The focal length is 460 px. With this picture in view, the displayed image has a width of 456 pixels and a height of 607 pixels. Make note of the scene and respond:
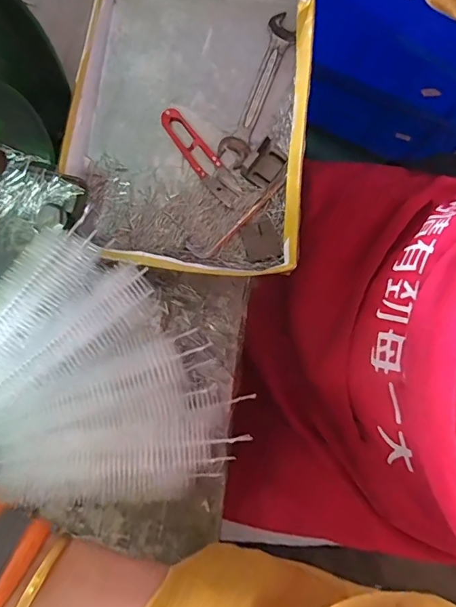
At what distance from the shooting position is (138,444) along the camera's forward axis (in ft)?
1.020

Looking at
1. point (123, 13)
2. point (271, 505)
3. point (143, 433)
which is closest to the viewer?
point (143, 433)

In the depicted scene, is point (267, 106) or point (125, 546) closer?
point (125, 546)

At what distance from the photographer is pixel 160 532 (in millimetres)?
406

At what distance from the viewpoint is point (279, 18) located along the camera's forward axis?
0.434 m

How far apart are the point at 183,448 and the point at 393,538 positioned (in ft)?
0.905

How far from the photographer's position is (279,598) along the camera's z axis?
1.047ft

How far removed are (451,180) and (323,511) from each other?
1.194 feet

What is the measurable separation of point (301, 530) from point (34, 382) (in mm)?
340

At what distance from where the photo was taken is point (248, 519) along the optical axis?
536 millimetres

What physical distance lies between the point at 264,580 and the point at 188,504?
0.101 metres

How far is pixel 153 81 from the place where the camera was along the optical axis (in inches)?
17.15

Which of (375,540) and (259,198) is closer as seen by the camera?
(259,198)

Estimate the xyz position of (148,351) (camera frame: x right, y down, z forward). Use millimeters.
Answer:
(-55, 30, 323)

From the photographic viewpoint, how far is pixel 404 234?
1.424 feet

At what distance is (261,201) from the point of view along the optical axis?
0.426 meters

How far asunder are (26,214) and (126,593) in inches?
10.55

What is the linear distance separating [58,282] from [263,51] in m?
0.313

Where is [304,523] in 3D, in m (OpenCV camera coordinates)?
(0.078, 0.220, 0.512)

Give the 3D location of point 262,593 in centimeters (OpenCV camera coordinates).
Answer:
(2.2, 17.8, 32.0)

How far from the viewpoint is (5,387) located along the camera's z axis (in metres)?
0.305

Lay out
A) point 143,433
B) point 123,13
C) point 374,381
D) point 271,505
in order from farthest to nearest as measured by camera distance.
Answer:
point 271,505
point 123,13
point 374,381
point 143,433
